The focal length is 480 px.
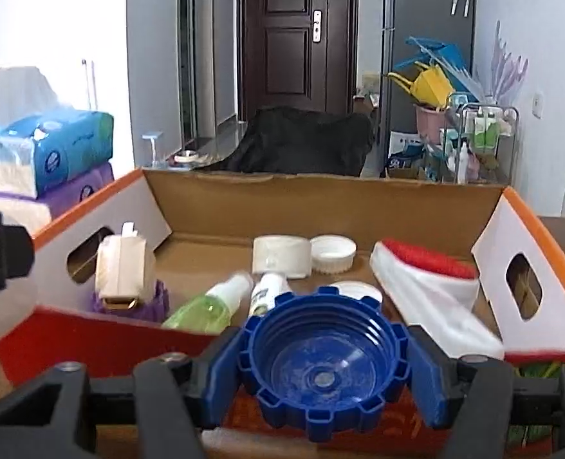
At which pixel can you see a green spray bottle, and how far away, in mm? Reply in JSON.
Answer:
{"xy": [206, 309], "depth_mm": 289}

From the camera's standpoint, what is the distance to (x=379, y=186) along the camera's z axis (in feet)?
1.275

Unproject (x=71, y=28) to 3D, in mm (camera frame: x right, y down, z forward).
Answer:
(-1265, -1169, 2454)

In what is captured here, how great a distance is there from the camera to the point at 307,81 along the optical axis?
4.498 metres

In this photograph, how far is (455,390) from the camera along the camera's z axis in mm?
90

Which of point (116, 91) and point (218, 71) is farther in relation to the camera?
point (218, 71)

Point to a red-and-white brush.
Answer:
(428, 281)

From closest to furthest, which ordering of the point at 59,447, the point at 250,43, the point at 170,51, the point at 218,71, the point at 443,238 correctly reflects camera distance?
the point at 59,447 → the point at 443,238 → the point at 170,51 → the point at 218,71 → the point at 250,43

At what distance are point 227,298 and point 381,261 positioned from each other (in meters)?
0.104

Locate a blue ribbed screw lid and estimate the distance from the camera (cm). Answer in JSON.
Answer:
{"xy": [324, 364], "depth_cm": 12.8}

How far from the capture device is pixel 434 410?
0.298 ft

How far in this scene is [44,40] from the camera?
250.1 centimetres

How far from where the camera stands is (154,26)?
9.265ft

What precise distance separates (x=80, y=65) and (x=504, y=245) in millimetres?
2773

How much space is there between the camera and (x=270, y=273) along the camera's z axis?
0.338 meters

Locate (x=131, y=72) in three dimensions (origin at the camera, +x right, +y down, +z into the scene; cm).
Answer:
(-89.5, -90.8, 260.4)

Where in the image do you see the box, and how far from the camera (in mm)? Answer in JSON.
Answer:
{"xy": [324, 190], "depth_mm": 400}

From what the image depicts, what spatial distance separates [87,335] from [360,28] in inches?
177.27

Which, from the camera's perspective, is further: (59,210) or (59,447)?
(59,210)

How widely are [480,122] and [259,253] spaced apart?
158.4 centimetres

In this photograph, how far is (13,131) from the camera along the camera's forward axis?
371mm
